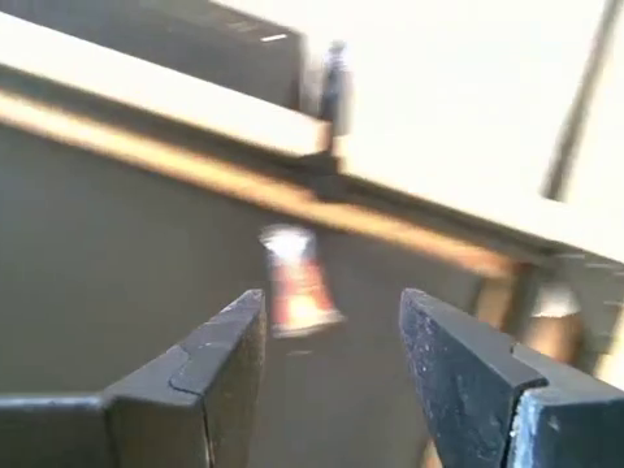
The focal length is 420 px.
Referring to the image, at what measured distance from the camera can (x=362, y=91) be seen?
0.288 m

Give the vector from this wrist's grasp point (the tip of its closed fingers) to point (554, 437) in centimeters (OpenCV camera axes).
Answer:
(2.3, 0.7, -5.7)

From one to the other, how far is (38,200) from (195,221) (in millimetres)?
99

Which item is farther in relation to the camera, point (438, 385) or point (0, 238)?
point (0, 238)

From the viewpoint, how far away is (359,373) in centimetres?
27.7

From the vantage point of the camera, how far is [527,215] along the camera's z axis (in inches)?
10.62

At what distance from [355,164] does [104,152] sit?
0.512 feet

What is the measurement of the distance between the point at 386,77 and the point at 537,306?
0.589ft

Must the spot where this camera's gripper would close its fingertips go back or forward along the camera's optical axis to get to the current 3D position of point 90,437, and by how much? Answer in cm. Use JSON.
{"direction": "back", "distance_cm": 7.5}

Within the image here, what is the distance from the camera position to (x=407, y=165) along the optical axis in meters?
0.262

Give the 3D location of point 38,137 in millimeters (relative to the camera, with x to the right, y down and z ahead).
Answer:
(-171, -60, 256)

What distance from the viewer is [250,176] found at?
264 mm

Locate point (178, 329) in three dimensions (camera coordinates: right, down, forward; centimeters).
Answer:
(-8.6, 6.1, 26.8)

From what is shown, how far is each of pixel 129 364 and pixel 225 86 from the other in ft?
0.634

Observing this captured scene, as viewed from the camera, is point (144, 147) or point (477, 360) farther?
point (144, 147)

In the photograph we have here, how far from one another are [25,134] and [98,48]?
7.0cm

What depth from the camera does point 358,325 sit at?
27.5 cm

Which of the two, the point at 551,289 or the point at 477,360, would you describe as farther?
the point at 551,289

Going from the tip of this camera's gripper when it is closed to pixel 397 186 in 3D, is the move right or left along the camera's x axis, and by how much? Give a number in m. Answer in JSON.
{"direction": "right", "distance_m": 0.045}

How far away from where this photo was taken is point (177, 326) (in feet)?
0.879

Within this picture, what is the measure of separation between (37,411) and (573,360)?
0.319 metres

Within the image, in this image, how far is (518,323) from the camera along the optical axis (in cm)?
27.2

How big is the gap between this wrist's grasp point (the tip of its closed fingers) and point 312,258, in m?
0.162

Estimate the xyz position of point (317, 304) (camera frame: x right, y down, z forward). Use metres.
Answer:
(0.003, 0.044, 0.265)

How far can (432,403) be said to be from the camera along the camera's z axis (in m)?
0.088
